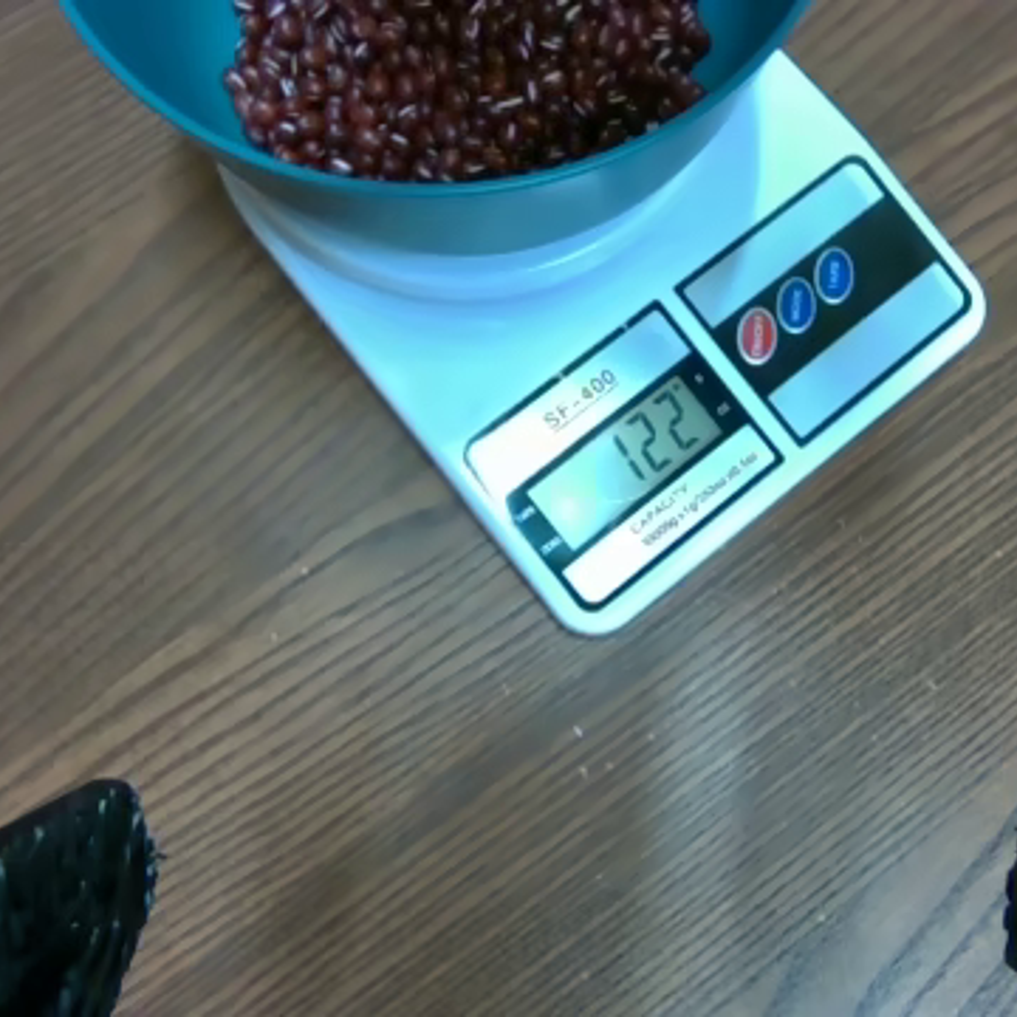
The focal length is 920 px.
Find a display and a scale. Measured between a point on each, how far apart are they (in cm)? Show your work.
Display: pixel (656, 436), depth ≈ 24.6 cm
Scale: pixel (631, 371), depth ≈ 24.7 cm
Difference across the image ≈ 1.9 cm
Depth difference = 24.7 - 24.6 = 0.1 cm
Total distance = √(difference across the image² + depth difference²) = √(1.9² + 0.1²) = 1.9 cm
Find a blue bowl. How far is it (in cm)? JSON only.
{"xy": [504, 216], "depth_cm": 18.6}
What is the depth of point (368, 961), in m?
0.236
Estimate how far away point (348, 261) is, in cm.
23.3
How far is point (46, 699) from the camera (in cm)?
24.7
